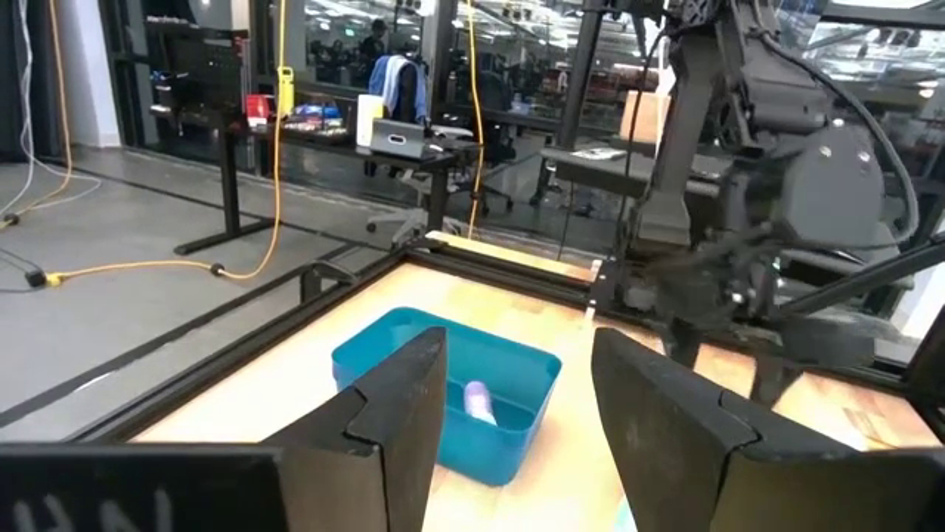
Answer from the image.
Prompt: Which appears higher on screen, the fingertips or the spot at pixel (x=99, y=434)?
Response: the fingertips

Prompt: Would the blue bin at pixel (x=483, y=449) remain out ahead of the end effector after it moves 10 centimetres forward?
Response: yes

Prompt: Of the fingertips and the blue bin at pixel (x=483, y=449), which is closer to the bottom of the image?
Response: the blue bin at pixel (x=483, y=449)

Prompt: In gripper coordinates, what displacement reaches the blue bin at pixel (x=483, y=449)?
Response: left by 0.5 centimetres, then down by 20.9 centimetres, then forward by 21.2 centimetres

